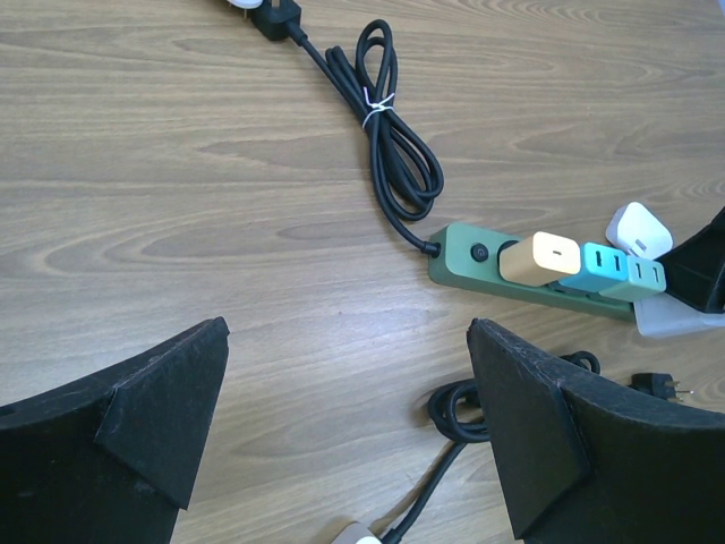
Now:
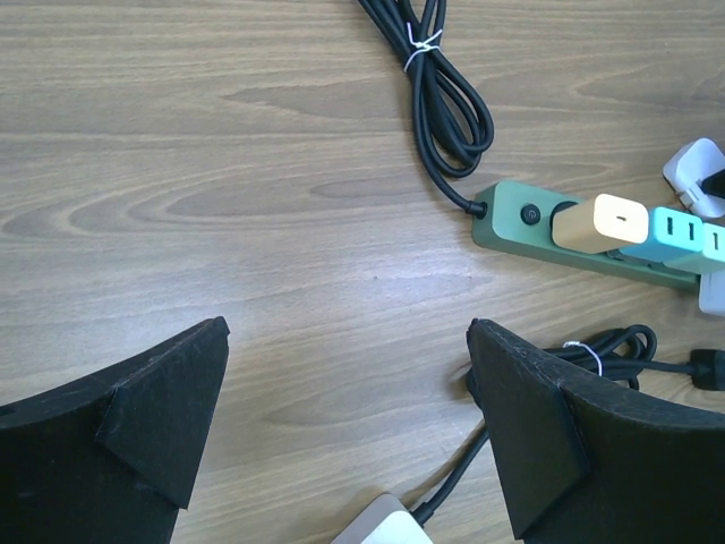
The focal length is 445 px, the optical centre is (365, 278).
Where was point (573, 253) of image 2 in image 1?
[520, 286]
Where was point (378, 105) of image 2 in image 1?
[340, 157]
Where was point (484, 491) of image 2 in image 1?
[449, 517]
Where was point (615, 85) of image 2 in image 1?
[548, 141]
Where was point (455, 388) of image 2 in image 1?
[418, 416]
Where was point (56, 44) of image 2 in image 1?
[40, 102]
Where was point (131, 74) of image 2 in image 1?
[111, 128]
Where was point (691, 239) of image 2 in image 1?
[617, 270]
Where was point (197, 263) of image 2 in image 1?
[170, 301]
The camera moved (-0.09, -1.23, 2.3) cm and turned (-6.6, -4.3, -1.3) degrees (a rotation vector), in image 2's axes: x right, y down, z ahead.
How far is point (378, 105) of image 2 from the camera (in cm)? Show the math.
Same point in image 1: (340, 157)
Lens distortion: small
Without the rotation = (340, 157) rotated by (6.6, 4.3, 1.3) degrees = (377, 100)
Parallax in y = 100 − 105 = -5 px, too small to triangulate
Estimated depth ≈ 33.3 cm
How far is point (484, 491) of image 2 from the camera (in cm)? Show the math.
Same point in image 1: (449, 517)
Lens distortion: small
Without the rotation = (449, 517) rotated by (6.6, 4.3, 1.3) degrees = (474, 460)
Parallax in y = 460 − 491 = -31 px
Pixels from centre = 460 − 278 = 182 px
Depth = (focal length × move down − pixels from centre × move ahead) / parallax = (445 × (-1.23) − 182 × 2.3) / (-31) = (-547.35 − 418.6) / (-31) = -965.95 / (-31) = 31.2 cm
